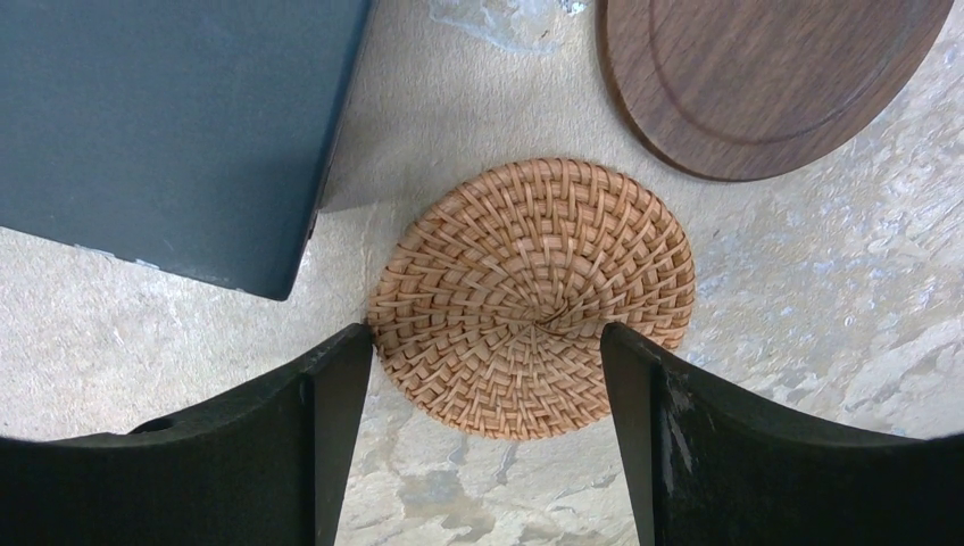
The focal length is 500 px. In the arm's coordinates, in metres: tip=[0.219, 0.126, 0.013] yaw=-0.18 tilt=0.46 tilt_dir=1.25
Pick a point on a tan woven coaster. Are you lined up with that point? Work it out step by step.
Tan woven coaster: pixel (547, 255)
Spot straight below the gripper: (485, 330)
Gap right in the image ≈ 0.018 m
Gap up in the image ≈ 0.025 m
Image right, in the arm's axes = (cos(yaw), sin(yaw)) = (cos(-0.18), sin(-0.18)) = (0.984, -0.179)
Image up, in the arm's axes = (-sin(yaw), cos(yaw)) = (0.179, 0.984)
Move = gap right × image right + gap up × image up = 0.018 × (0.984, -0.179) + 0.025 × (0.179, 0.984) = (0.022, 0.021) m
Goal = tip + move = (0.219, 0.126) + (0.022, 0.021) = (0.241, 0.147) m
Distance to move = √(0.022² + 0.021²) = 0.030 m
Lined up (within 0.02 m)? 0.030 ≥ 0.02, so no
